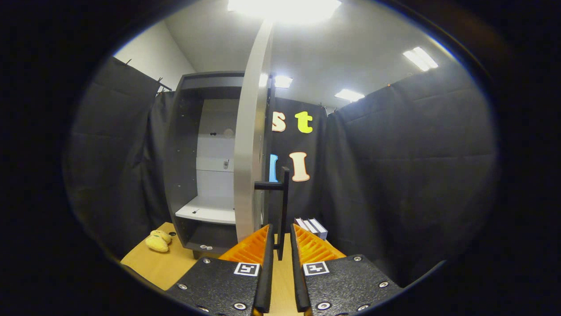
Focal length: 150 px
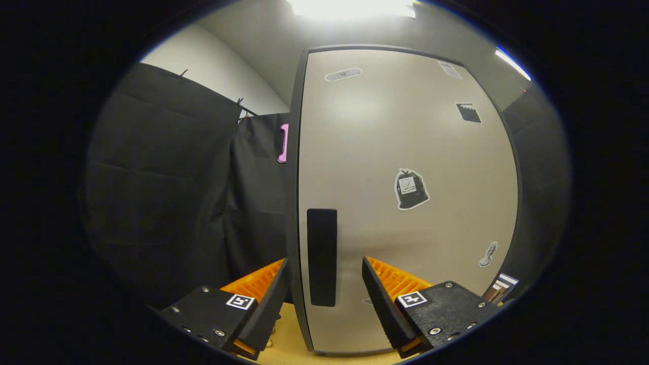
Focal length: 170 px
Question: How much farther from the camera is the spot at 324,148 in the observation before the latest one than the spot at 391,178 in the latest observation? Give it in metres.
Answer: 1.452 meters

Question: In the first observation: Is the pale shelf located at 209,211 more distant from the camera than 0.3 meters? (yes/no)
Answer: Yes

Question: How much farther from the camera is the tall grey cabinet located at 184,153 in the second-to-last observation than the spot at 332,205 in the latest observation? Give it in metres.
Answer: 0.388 meters

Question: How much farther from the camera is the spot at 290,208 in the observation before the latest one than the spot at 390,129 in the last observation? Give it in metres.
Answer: 1.242 meters

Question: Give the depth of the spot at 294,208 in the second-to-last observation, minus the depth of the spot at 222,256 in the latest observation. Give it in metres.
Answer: 0.687 meters

